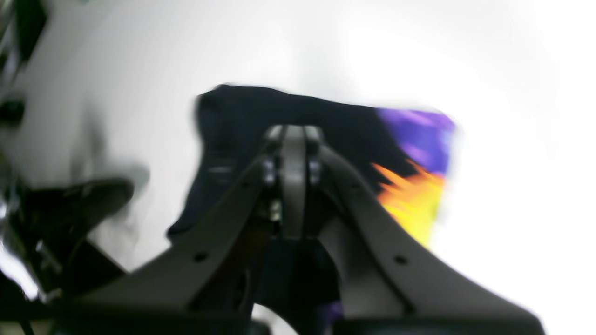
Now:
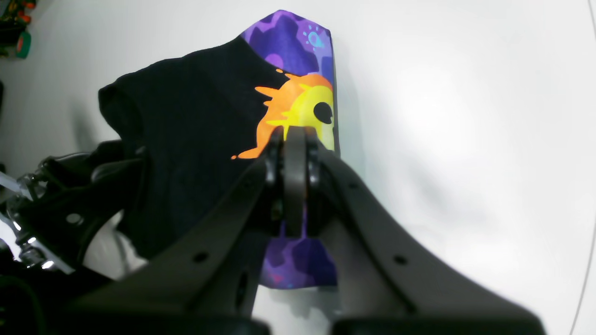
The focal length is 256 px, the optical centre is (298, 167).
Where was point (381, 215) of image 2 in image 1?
on the gripper
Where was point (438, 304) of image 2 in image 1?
on the gripper
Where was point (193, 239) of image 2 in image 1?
on the gripper
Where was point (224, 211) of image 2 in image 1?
on the gripper
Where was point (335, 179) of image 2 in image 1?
on the gripper
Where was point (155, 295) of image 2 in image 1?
on the gripper
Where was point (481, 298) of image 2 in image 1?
on the gripper
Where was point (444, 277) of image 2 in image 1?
on the gripper
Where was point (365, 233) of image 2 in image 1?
on the gripper
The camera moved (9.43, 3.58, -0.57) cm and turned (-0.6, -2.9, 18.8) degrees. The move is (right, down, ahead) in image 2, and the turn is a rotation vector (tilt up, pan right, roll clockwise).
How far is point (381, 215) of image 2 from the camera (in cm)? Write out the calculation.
In image 1: it moves with the camera, so can't triangulate
Estimated depth ≈ 7.2 cm
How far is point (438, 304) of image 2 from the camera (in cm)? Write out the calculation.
In image 1: it moves with the camera, so can't triangulate
Estimated depth ≈ 4.7 cm
